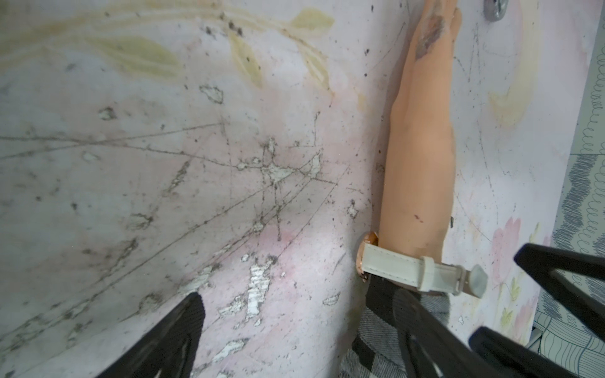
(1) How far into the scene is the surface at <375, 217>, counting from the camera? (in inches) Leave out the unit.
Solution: 6.6
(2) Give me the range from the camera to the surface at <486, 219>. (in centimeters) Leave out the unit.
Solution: 26.8
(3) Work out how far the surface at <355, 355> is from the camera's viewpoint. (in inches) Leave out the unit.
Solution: 5.7
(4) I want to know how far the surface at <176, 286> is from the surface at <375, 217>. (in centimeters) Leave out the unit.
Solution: 13.7
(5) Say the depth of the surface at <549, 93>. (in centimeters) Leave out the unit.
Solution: 32.1
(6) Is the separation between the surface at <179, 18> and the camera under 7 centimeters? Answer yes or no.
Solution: no
